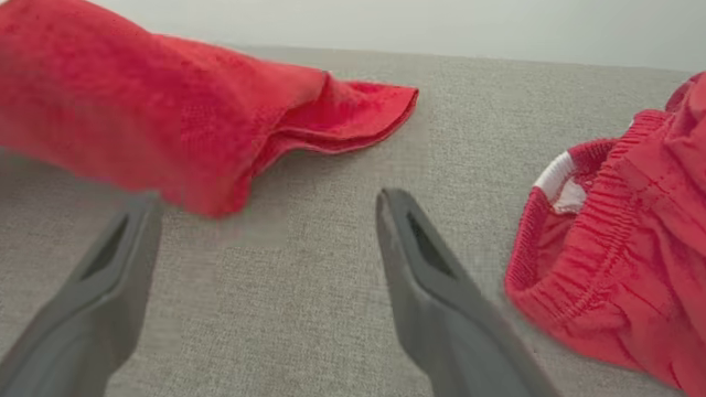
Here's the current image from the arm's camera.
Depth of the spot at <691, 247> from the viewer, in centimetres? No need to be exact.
Roughly 17 centimetres.

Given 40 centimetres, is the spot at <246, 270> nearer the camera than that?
Yes.

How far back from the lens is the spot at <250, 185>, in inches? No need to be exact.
Roughly 10 inches.

